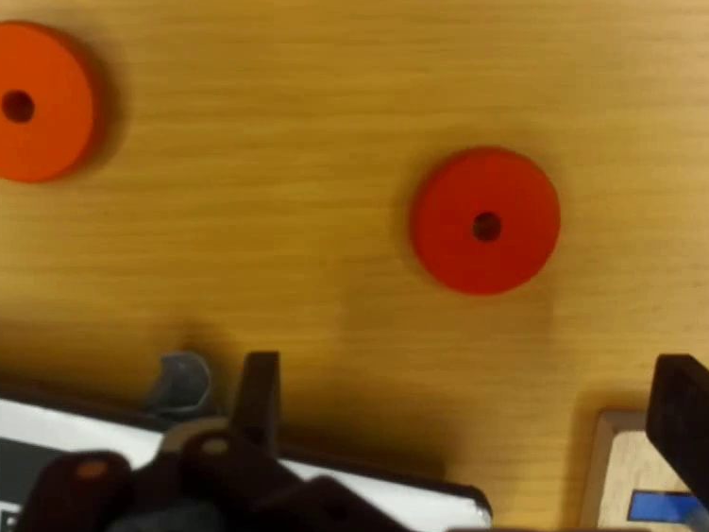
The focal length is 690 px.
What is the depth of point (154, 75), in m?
0.169
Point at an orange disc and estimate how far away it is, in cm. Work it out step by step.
Pixel: (21, 92)
Endpoints: (21, 22), (21, 180)
Span in pixels = 180 - 22 = 158 px
True span ≈ 3.6 cm
Distance from the camera = focal length · true span / span in pixels = 690 · 3.6 / 158 = 15.7 cm
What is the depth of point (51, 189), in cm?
17.7
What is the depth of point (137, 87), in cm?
17.0
